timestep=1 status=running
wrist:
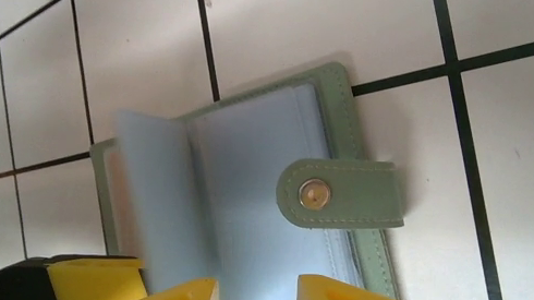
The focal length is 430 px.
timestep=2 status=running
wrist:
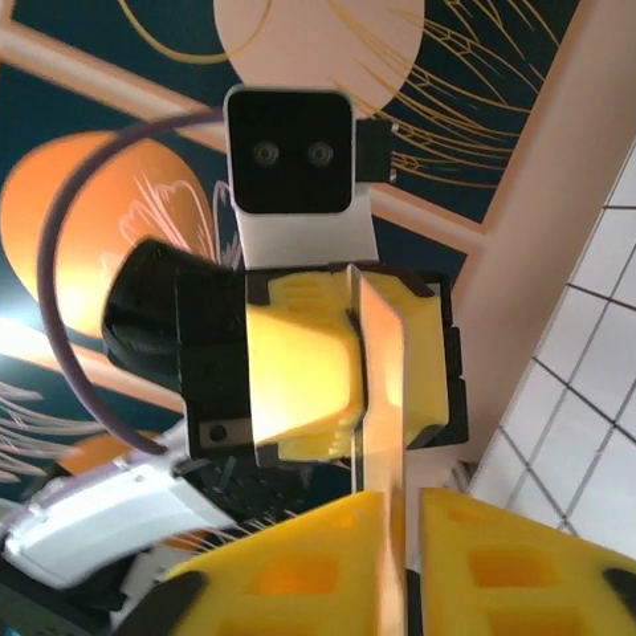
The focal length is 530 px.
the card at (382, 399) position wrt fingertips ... Left by 0.004 meters, up by 0.016 meters, forward by 0.014 meters
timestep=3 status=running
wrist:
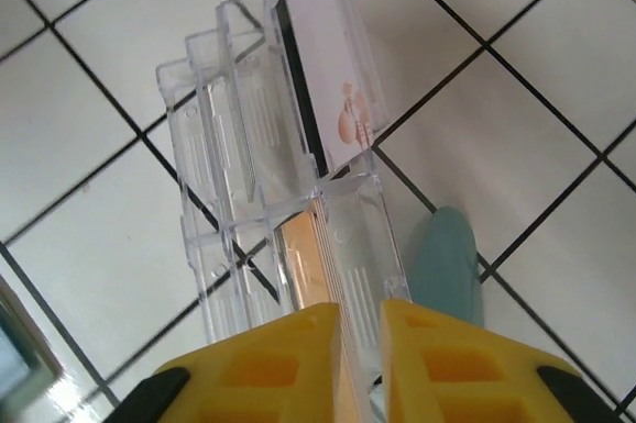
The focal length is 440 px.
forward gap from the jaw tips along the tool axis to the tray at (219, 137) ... 0.172 meters
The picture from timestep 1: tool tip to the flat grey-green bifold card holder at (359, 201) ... 0.061 meters
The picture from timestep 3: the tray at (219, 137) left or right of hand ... Left
